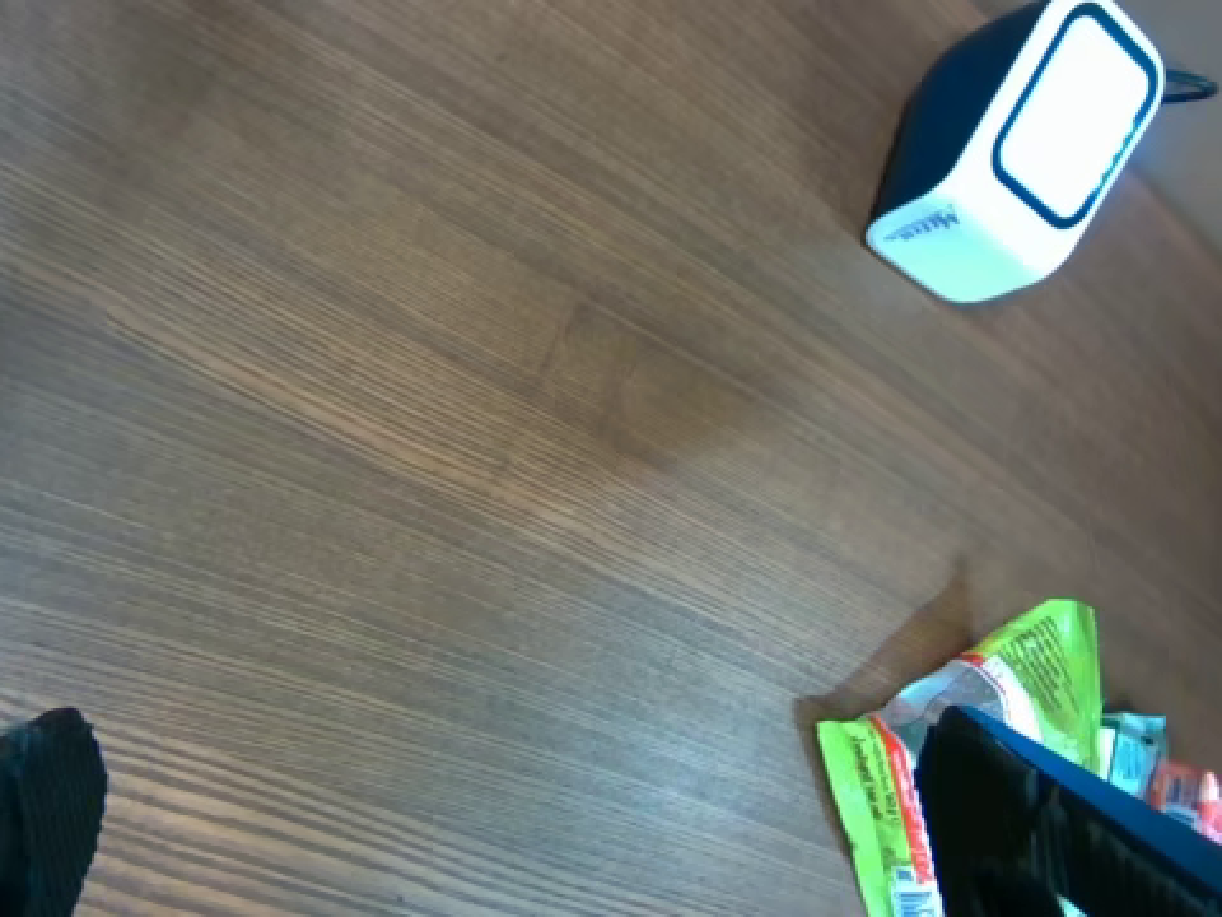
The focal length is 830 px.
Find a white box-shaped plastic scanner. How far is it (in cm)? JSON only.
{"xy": [1032, 110], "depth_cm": 37.1}
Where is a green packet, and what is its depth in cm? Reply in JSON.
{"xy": [1027, 676], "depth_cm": 42.1}
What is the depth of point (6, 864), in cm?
7.9
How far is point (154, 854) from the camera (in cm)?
28.5
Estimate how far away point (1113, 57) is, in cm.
37.5
